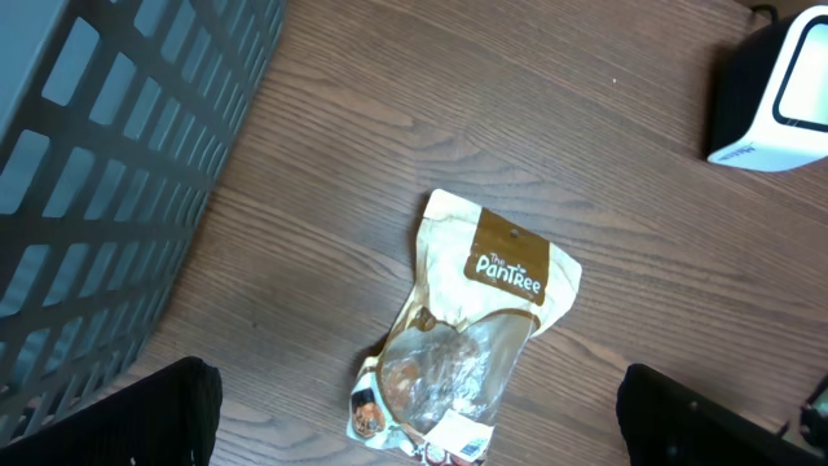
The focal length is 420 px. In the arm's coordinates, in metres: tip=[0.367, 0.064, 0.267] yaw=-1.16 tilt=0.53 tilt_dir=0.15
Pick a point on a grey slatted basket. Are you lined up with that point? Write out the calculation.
Grey slatted basket: at (133, 73)
Where the gripper would land: (367, 288)
Error right in the image: about -0.100 m
Error up in the image: about 0.099 m
Image right, in the arm's axes = (cos(yaw), sin(yaw)) = (cos(-1.16), sin(-1.16)) = (0.399, -0.917)
Image up, in the arm's axes = (-sin(yaw), cos(yaw)) = (0.917, 0.399)
Move = error right * image right + error up * image up = -0.100 * (0.399, -0.917) + 0.099 * (0.917, 0.399) = (0.051, 0.131) m
Goal = tip + move = (0.367, 0.064) + (0.051, 0.131) = (0.418, 0.195) m
Length of the move = sqrt(0.051^2 + 0.131^2) = 0.141 m
Lined up (within 0.02 m)? 0.141 >= 0.02, so no
